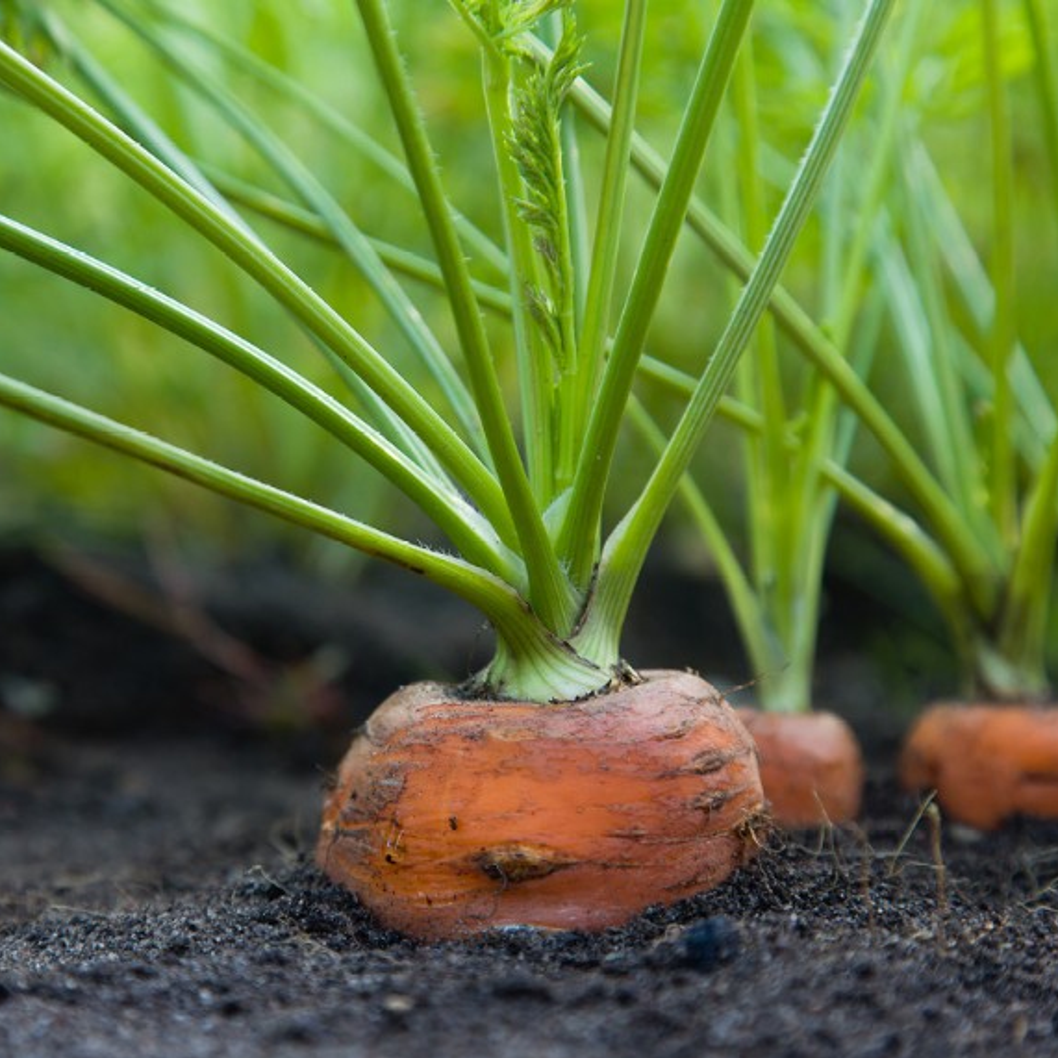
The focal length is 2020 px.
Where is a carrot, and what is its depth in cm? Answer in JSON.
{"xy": [540, 806], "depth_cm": 20.5}
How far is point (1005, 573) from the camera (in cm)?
27.1
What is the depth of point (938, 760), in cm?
26.8
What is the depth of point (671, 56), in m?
0.303
